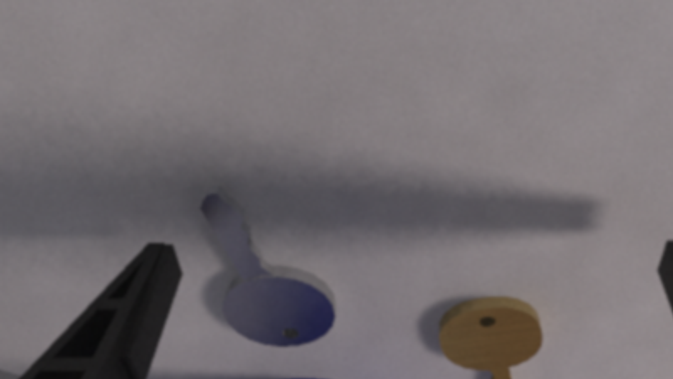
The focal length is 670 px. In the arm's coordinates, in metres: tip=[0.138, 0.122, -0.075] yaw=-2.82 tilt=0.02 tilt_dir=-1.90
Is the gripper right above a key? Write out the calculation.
Key: pixel (264, 287)
Where the gripper would land: (419, 222)
Error right in the picture ≈ -0.035 m
Error up in the picture ≈ -0.017 m
Picture right, in the arm's axes = (cos(yaw), sin(yaw)) = (cos(-2.82), sin(-2.82)) = (-0.949, -0.316)
Picture up, in the arm's axes = (-sin(yaw), cos(yaw)) = (0.316, -0.949)
Move = error right × picture right + error up × picture up = -0.035 × (-0.949, -0.316) + (-0.017) × (0.316, -0.949) = (0.028, 0.027) m
New position = tip + move = (0.138, 0.122) + (0.028, 0.027) = (0.166, 0.149) m
Distance to move = √(0.028² + 0.027²) = 0.039 m
Lined up (within 0.02 m)? 0.039 ≥ 0.02, so no
